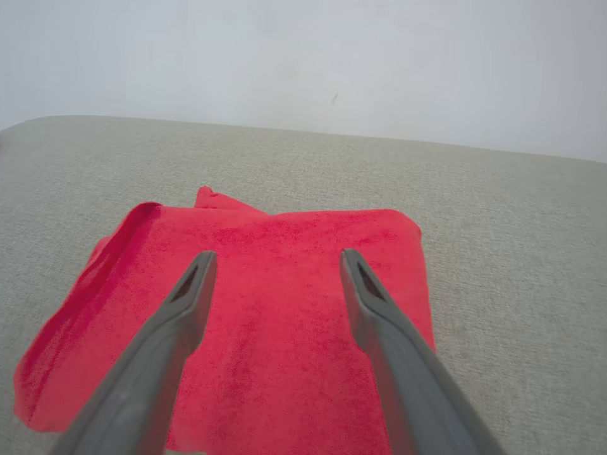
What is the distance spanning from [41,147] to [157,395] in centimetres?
49.2

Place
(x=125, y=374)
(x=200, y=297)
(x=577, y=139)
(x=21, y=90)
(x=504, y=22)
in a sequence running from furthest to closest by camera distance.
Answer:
(x=21, y=90)
(x=577, y=139)
(x=504, y=22)
(x=200, y=297)
(x=125, y=374)

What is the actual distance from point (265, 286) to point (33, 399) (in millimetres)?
143

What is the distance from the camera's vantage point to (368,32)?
0.492m

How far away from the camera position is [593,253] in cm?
24.8

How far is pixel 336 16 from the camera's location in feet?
1.604

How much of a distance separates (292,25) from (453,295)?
0.483 meters

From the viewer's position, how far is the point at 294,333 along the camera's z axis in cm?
17.0

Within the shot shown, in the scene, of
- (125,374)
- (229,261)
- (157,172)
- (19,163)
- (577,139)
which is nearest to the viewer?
(125,374)

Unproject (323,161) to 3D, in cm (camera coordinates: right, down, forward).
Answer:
(2.2, -7.4, 35.7)

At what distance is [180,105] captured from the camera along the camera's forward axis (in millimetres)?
630

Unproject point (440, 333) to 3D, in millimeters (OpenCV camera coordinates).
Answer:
(86, 67, 195)

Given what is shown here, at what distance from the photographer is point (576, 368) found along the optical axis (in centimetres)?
17.9

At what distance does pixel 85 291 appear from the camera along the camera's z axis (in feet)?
0.629

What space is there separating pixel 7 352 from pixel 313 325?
0.213m

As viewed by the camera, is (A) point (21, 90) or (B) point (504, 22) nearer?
(B) point (504, 22)

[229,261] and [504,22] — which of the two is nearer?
[229,261]

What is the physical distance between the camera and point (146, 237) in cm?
22.6

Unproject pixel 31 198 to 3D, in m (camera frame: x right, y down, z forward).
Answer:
(-0.284, -0.031, 0.306)

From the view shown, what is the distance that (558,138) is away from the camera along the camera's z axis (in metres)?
0.519

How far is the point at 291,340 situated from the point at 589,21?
0.572 m

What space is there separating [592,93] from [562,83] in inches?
1.87

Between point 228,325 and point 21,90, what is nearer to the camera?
point 228,325
